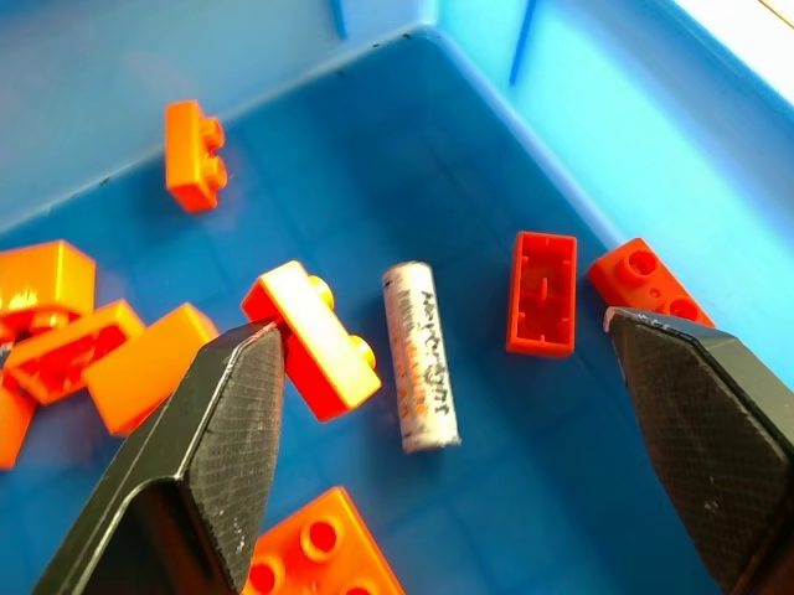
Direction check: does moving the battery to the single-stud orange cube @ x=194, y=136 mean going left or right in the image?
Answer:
Left
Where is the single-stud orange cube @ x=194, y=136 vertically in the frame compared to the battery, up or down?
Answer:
Up
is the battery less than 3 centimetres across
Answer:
Yes
